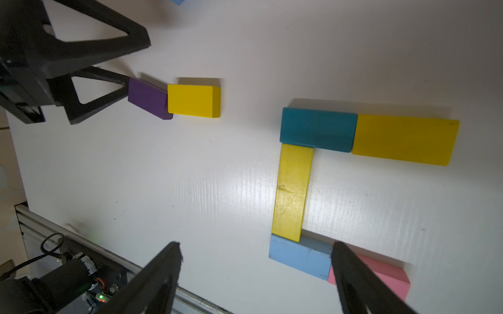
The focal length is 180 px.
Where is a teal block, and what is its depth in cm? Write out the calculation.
Position in the image: (318, 128)
Edges: (281, 123), (355, 133)
Size in the image = √((355 - 281)² + (133 - 123)²) = 75 px
True size ≈ 5.9 cm
Depth = focal length · true size / size in the image = 180 · 5.9 / 75 = 14.2 cm
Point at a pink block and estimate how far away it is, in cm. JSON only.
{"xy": [392, 278], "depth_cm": 15.0}
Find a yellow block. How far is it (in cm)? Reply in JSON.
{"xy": [405, 139], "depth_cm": 12.9}
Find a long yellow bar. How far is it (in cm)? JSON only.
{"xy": [292, 191], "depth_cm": 16.9}
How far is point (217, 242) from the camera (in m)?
0.224
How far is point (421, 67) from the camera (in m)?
0.129
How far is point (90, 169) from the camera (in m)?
0.290
